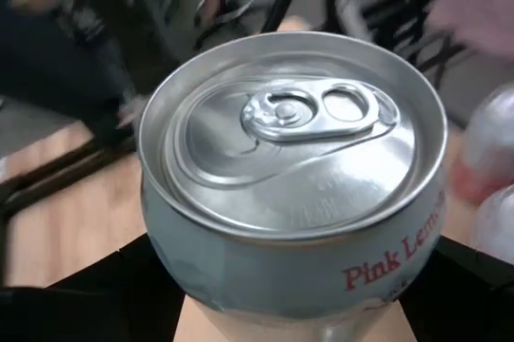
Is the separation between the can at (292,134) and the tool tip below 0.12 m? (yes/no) yes
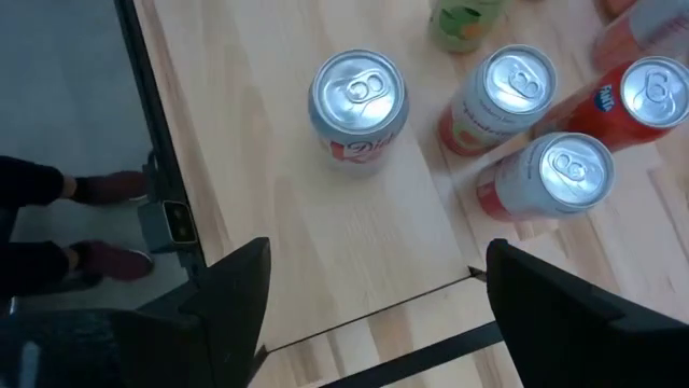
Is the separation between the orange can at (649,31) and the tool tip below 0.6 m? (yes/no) yes
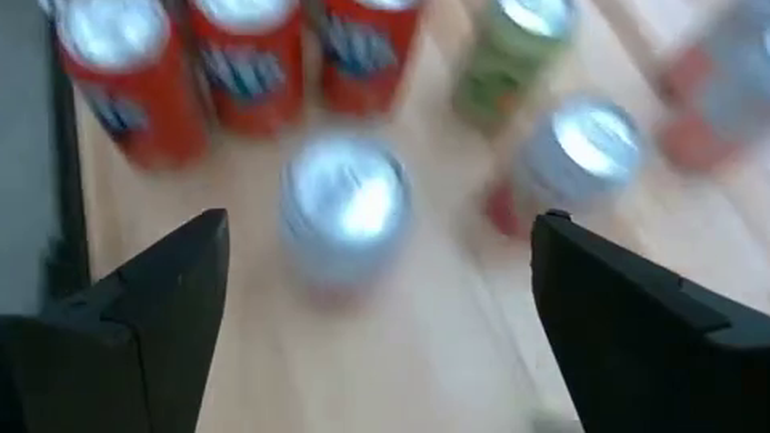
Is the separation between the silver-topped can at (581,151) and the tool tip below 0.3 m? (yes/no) yes
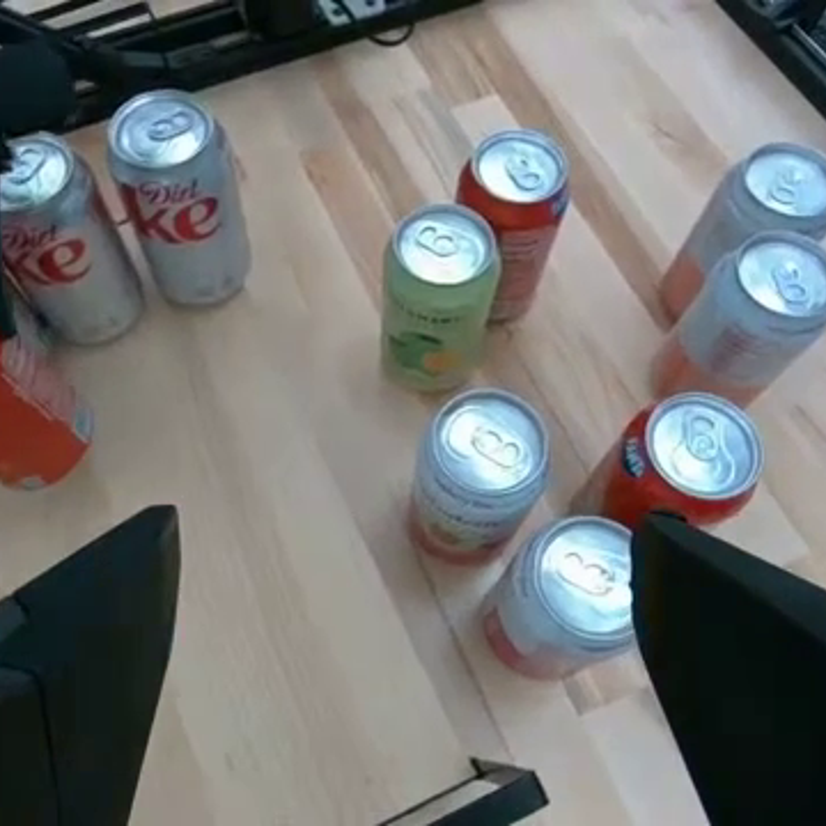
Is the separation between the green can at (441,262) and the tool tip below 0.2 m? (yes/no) no
